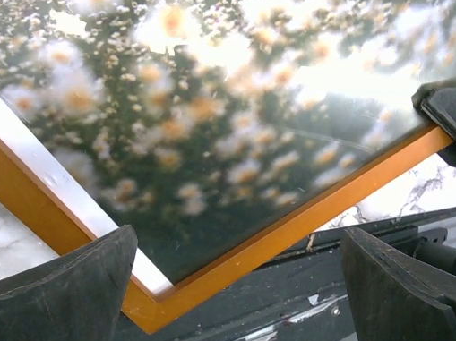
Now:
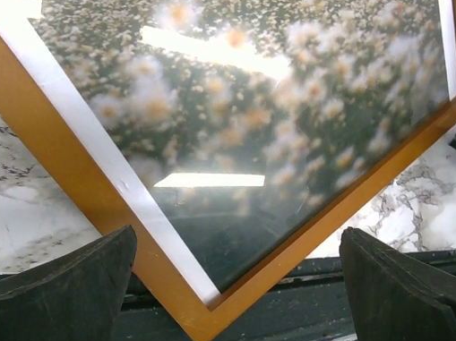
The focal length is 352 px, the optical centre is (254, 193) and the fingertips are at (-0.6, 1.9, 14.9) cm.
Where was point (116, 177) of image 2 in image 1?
[42, 171]
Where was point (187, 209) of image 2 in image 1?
[127, 204]
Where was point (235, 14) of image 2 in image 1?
out of view
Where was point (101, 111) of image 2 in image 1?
[15, 103]
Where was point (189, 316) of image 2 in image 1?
[133, 305]
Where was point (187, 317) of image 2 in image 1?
[131, 306]
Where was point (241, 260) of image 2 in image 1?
[196, 254]
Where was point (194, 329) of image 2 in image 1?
[141, 318]
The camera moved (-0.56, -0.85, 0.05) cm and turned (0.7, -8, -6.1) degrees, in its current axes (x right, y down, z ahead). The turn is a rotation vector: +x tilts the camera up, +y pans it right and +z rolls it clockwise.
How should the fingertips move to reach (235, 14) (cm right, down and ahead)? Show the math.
In image 1: out of view, so can't triangulate
Depth ≈ 19.1 cm
Right of the camera = (x − centre x) × depth ÷ focal length = (235 − 254) × 19.1 ÷ 352 = -1.0 cm
Down from the camera = (y − centre y) × depth ÷ focal length = (14 − 193) × 19.1 ÷ 352 = -9.7 cm
From the fingertips = (right, down, depth) − fingertips = (-1.0, -9.7, 19.1) − (-0.6, 1.9, 14.9) = (-0.4, -11.6, 4.2) cm
Would the fingertips close on that exact spot? no
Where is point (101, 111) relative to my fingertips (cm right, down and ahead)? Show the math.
In image 1: (15, 103)
Lens distortion: small, but there's too little parallax to triangulate reliably
Depth ≈ 17.0 cm
Right of the camera = (x − centre x) × depth ÷ focal length = (101 − 254) × 17.0 ÷ 352 = -7.4 cm
Down from the camera = (y − centre y) × depth ÷ focal length = (111 − 193) × 17.0 ÷ 352 = -4.0 cm
From the fingertips = (right, down, depth) − fingertips = (-7.4, -4.0, 17.0) − (-0.6, 1.9, 14.9) = (-6.8, -5.9, 2.1) cm
Would the fingertips close on that exact spot? no
